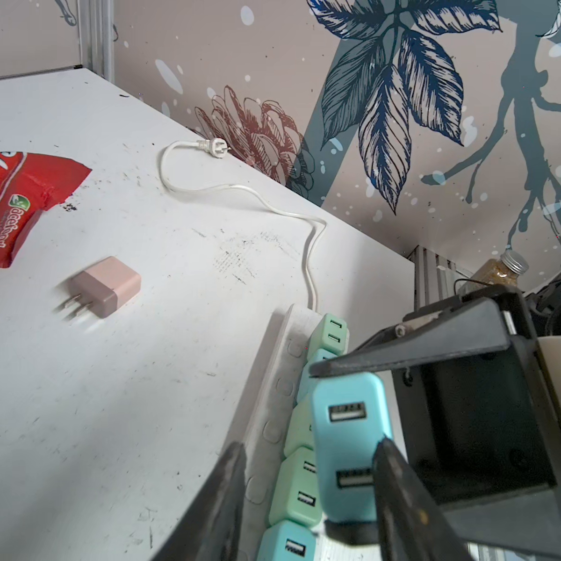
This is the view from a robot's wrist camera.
If the photo is rotated 180 degrees, on which side of the plug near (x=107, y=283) does the light blue socket block near (x=350, y=413) appear, left or right?
(A) right
(B) left
Answer:
B
Would a student be correct in claiming the camera is closer to the light blue socket block near (x=350, y=413) than to the plug?
(A) no
(B) yes
Answer:
B
Rejecting the object shown higher in the frame, which of the plug or the light blue socket block near (x=350, y=413) would be chosen?
(A) the plug
(B) the light blue socket block
Answer:
B
If a flashlight at the light blue socket block near (x=350, y=413) were aimed straight at the plug, which way across the photo would its beam point, right or left?
(A) right
(B) left
Answer:
B
If I tell someone to run a cable straight from the camera to one object, which needs more cable, the plug or the light blue socket block near (x=350, y=413)?
(A) the light blue socket block
(B) the plug
Answer:
B
If the screen darkens row by row starting at the top, which of the light blue socket block near (x=350, y=413) or the plug goes dark first?
(A) the plug
(B) the light blue socket block
Answer:
A
